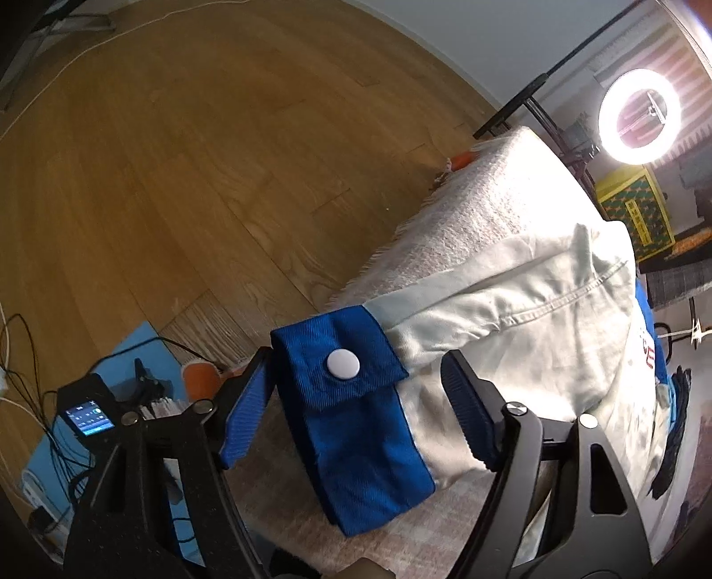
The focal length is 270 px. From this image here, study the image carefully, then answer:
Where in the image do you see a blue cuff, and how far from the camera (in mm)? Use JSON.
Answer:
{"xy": [356, 423], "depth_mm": 107}

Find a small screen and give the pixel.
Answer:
(89,413)

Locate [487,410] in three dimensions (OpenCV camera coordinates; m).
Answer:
(0.041, 0.040, 0.074)

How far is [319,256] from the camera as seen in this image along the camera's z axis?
0.57m

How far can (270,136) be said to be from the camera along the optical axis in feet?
1.94

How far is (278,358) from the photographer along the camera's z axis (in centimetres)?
11.0

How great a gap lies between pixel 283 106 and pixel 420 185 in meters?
0.45

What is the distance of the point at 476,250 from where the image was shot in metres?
0.19

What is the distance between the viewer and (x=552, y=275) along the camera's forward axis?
0.685 ft

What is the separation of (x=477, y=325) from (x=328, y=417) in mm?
101

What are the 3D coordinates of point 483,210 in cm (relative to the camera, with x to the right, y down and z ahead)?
(10.6, -6.2, 21.2)

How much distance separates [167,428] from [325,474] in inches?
2.57

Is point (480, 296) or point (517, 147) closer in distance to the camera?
point (480, 296)

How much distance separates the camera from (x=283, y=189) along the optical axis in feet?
1.87

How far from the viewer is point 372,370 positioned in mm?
112

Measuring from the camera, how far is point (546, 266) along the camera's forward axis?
20.9 cm

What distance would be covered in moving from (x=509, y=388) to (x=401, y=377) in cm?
9.7

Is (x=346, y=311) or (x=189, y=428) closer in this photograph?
(x=189, y=428)

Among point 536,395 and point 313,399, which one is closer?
point 313,399
